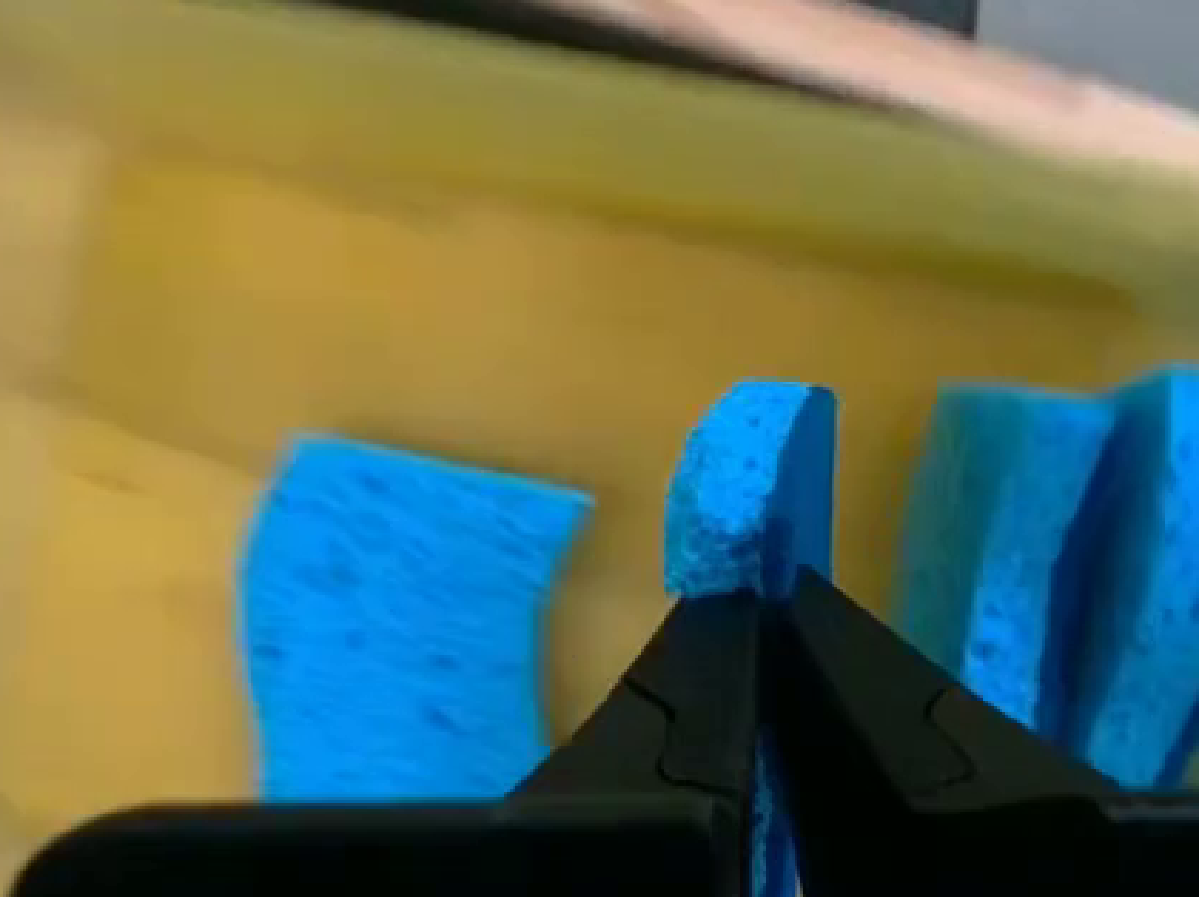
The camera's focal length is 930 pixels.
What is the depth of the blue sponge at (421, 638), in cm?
19.3
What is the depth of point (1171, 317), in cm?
16.9
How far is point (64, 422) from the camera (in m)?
0.209
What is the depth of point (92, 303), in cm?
20.8
